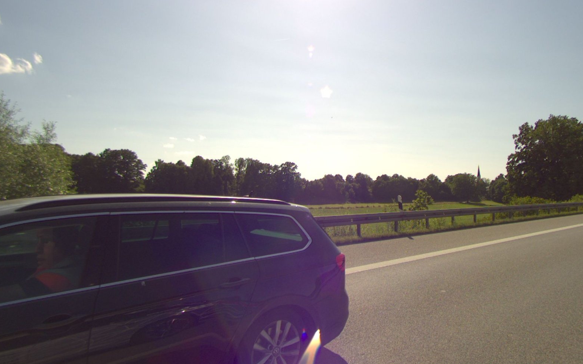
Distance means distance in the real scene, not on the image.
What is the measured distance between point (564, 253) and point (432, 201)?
20.0 meters

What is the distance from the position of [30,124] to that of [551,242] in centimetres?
1627

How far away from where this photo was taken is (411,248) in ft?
29.6

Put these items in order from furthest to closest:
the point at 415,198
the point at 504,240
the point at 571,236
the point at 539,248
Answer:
the point at 415,198, the point at 571,236, the point at 504,240, the point at 539,248

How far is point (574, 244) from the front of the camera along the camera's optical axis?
967 cm

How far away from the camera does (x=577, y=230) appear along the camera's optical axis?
43.3 feet

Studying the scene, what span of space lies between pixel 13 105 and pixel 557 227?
20.0m

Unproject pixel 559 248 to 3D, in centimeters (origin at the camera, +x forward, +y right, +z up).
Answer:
(911, 685, -164)

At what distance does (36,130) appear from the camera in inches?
488

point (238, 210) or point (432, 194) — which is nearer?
point (238, 210)

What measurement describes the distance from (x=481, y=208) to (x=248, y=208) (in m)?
16.0

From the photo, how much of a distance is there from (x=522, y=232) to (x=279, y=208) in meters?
12.4

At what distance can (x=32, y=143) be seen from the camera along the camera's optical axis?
35.2ft

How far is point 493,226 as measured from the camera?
1429 centimetres

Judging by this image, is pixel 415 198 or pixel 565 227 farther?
pixel 415 198

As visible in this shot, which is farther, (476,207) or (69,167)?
(476,207)

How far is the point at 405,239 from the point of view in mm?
10513

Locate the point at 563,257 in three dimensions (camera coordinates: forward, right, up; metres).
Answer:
(7.89, 6.02, -1.61)

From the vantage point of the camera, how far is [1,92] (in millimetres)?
12337

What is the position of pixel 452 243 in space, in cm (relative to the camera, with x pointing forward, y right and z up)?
(1001, 448, -163)

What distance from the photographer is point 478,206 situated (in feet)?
52.1

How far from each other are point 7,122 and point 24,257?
365 inches

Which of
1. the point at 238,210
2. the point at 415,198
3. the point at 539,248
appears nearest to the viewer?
the point at 238,210
